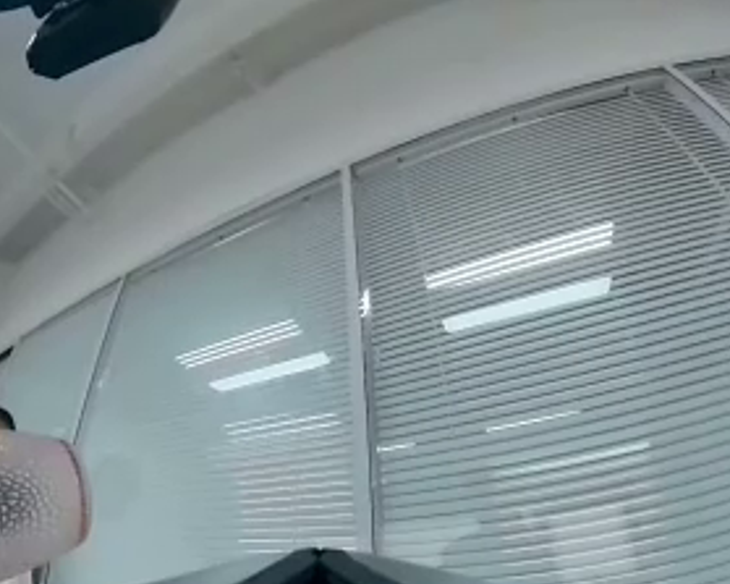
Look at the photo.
Taking depth into account, the surface at (85, 566) and the surface at (30, 323) are 174.0 centimetres apart.
The camera depth at the surface at (409, 132) is 130.6 centimetres.
The segment joining the surface at (678, 176) and the surface at (137, 574) has a length of 166.9 centimetres.
The surface at (678, 176) sits 83.9 centimetres from the camera.
In this image, the depth of the surface at (85, 566) is roughly 80.4 centimetres.
The estimated depth of the surface at (480, 24) from the camera is 167.4 centimetres.
Ranking the surface at (137, 574) and the surface at (265, 292) by depth, the farther comes out as the surface at (265, 292).
